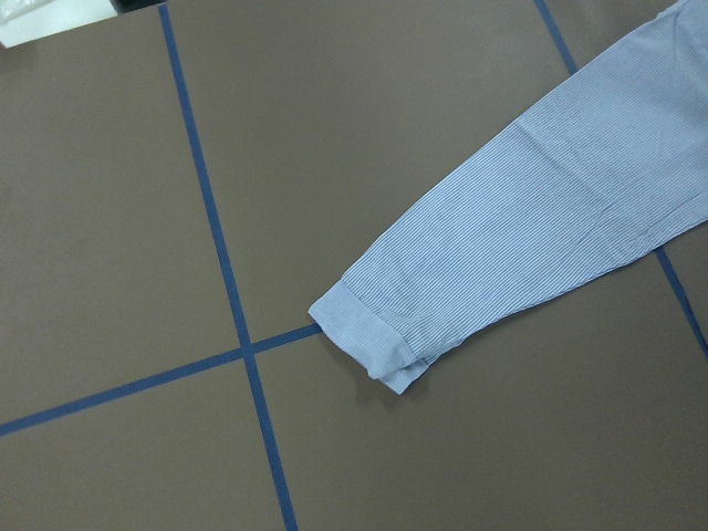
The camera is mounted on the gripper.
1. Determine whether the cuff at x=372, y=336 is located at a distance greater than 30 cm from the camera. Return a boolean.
true
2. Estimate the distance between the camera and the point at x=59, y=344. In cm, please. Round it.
48 cm
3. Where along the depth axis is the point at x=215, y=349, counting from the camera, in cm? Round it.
47 cm
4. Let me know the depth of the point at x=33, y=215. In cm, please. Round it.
51 cm
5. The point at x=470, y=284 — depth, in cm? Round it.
48 cm
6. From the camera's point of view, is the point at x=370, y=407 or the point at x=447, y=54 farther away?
the point at x=447, y=54
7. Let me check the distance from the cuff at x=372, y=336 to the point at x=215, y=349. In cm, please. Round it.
15 cm
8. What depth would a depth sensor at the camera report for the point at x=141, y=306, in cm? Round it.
48 cm
